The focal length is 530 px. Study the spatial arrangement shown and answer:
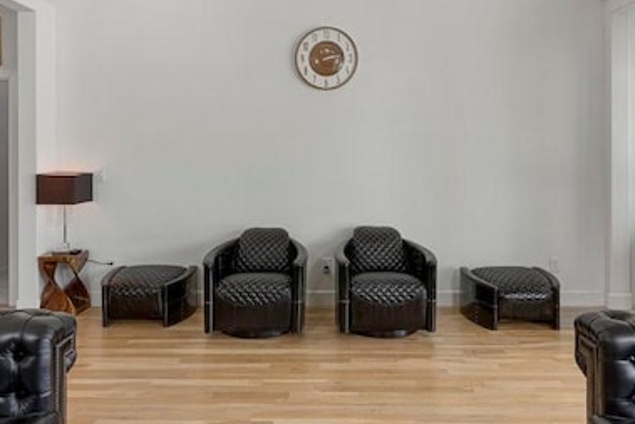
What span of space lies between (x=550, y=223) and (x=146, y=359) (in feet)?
12.1

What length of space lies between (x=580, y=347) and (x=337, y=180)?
3057 millimetres

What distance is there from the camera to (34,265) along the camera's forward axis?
485 cm

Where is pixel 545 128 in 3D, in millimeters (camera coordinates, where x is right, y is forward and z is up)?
(2153, 4889, 798)

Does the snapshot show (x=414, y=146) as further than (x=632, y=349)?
Yes

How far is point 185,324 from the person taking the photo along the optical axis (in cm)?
466

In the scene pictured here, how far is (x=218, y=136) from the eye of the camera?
4972 millimetres

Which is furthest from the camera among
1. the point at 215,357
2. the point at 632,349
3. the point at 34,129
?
the point at 34,129

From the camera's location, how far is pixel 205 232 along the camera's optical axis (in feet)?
16.7

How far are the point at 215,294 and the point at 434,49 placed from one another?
9.63 ft

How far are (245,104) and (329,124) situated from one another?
0.81m

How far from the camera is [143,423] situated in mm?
2983

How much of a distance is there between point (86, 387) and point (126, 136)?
2416mm

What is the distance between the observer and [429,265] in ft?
14.0

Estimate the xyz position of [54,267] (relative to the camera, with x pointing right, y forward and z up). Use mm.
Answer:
(-2335, 4836, -473)

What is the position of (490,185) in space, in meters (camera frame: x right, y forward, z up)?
(1.63, 4.95, 0.26)

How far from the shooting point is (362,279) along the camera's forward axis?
170 inches

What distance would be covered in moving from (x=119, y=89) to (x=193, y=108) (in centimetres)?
72

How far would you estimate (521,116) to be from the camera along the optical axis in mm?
4879

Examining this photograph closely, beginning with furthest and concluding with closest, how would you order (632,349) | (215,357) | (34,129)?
(34,129)
(215,357)
(632,349)

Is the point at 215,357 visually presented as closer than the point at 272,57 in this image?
Yes

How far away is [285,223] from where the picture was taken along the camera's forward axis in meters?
5.04
